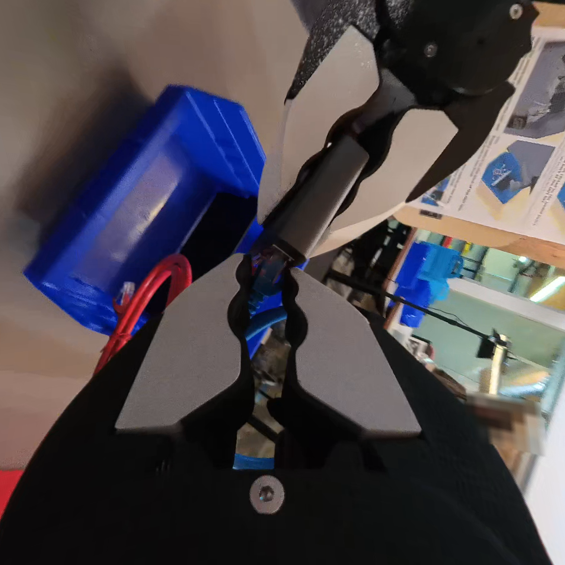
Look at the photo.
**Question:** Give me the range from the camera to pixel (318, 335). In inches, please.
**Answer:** 3.5

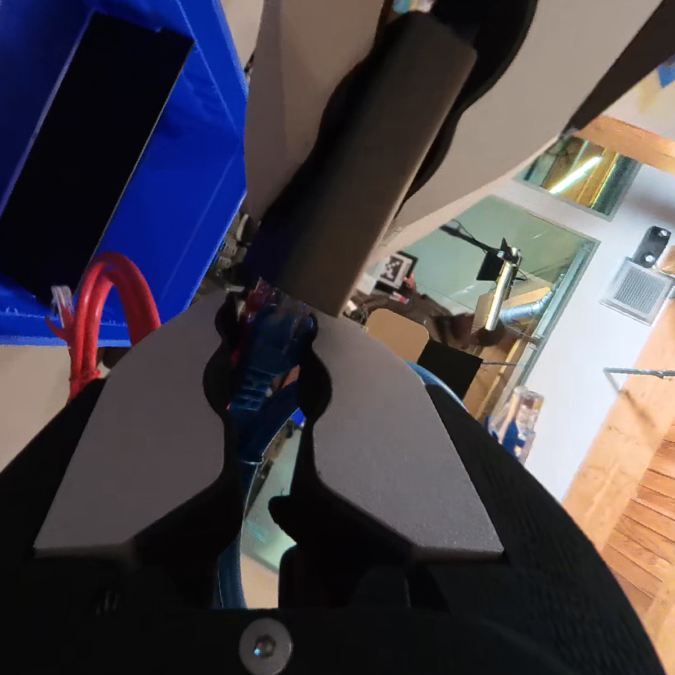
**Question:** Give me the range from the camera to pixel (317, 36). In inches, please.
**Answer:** 3.5

